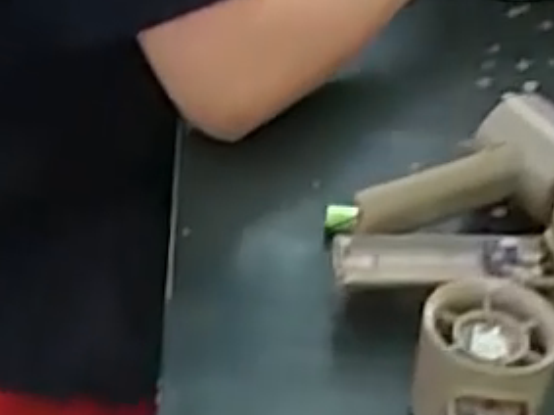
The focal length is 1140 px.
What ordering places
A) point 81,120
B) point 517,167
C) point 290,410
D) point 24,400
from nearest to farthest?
point 290,410 < point 517,167 < point 81,120 < point 24,400

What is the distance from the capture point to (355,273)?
1.809 feet

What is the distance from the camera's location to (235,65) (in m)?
0.659

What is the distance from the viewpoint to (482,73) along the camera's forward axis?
2.503ft

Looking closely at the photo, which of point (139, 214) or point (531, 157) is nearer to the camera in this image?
point (531, 157)

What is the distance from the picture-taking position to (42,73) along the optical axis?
714 mm

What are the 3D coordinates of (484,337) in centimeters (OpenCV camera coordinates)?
(8.8, 5.5, 48.9)

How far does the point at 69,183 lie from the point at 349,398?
303 millimetres

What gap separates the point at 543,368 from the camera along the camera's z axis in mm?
465

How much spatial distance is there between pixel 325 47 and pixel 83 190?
203 millimetres

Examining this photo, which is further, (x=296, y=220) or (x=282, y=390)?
(x=296, y=220)

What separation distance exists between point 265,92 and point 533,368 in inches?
10.74

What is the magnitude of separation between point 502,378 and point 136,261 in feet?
1.173

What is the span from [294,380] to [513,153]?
0.167 metres

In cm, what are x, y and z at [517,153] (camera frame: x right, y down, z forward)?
(12.4, -2.8, 59.2)

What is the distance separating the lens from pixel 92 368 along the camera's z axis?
2.720ft

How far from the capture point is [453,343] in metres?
0.484

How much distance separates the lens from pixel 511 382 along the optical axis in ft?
1.517

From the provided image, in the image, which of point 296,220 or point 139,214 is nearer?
point 296,220

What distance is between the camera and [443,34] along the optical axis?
0.843 meters

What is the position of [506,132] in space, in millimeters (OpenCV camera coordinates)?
(121, -40, 606)

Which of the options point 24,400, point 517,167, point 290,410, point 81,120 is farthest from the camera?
point 24,400

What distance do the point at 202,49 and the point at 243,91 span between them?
0.126ft
